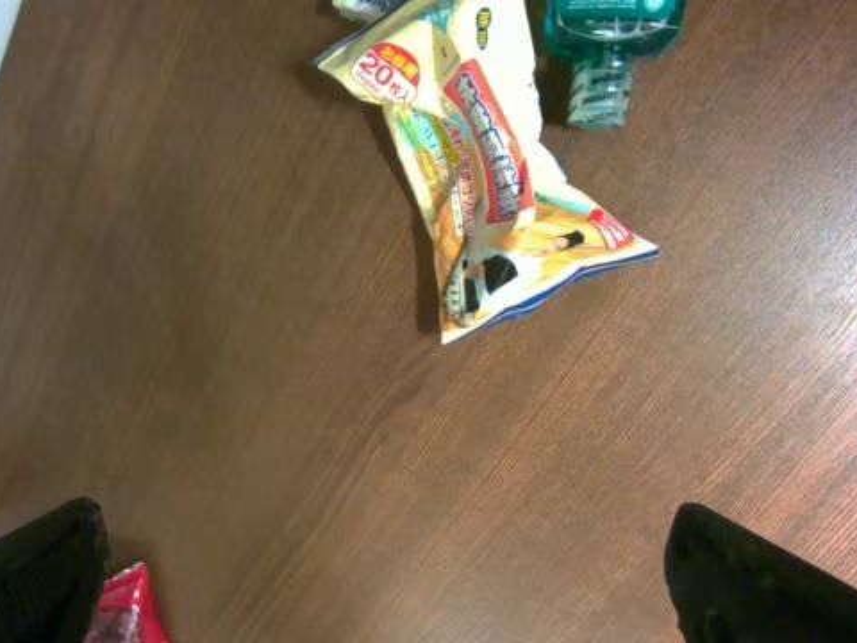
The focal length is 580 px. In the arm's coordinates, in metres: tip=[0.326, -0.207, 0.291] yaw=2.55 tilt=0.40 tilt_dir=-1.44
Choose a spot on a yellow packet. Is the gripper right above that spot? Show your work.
Yellow packet: pixel (438, 63)
Going straight down, the gripper lands at: (510, 317)
Gap right in the image ~ -0.037 m
Gap up in the image ~ 0.143 m
Image right, in the arm's axes = (cos(yaw), sin(yaw)) = (cos(2.55), sin(2.55)) = (-0.830, 0.558)
Image up, in the arm's axes = (-sin(yaw), cos(yaw)) = (-0.558, -0.830)
Move = gap right * image right + gap up * image up = -0.037 * (-0.830, 0.558) + 0.143 * (-0.558, -0.830) = (-0.049, -0.139) m
Target = tip + move = (0.326, -0.207) + (-0.049, -0.139) = (0.277, -0.346) m
Distance to move = sqrt((-0.049)**2 + (-0.139)**2) = 0.147 m
Lined up (within 0.02 m)? 0.147 >= 0.02, so no
